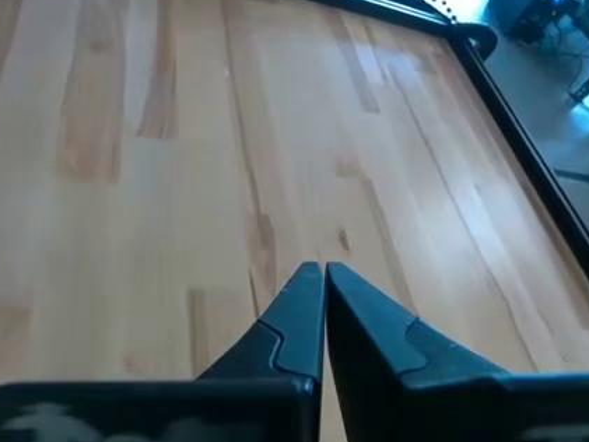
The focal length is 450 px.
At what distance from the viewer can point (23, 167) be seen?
11.78 inches

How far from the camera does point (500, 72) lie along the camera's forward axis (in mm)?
2764

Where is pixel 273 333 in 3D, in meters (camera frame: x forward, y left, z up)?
(0.071, 0.003, -0.017)

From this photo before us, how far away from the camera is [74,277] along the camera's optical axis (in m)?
0.272

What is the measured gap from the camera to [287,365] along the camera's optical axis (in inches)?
2.43

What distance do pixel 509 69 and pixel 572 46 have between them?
2.769ft

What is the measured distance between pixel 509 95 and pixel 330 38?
2.441m

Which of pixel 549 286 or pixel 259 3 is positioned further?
pixel 259 3

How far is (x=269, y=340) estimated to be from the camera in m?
0.069

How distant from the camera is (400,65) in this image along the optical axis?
57.9 cm

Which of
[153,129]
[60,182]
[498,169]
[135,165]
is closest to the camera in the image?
[60,182]

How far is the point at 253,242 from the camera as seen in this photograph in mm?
337

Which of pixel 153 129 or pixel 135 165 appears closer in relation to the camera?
pixel 135 165

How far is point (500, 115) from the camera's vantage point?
58.5 centimetres

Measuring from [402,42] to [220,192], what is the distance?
40.3 cm

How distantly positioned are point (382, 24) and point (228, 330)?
507 mm

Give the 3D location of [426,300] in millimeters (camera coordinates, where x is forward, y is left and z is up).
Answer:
(370, -105, -63)

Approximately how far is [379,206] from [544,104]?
9.279 ft

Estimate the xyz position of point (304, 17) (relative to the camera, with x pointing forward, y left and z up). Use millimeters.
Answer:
(556, -12, 252)

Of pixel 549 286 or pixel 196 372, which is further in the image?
pixel 549 286

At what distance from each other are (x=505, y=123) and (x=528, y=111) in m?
2.328

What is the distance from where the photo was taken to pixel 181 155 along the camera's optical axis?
35.7cm

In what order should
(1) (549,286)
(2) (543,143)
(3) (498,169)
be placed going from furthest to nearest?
(2) (543,143) > (3) (498,169) > (1) (549,286)
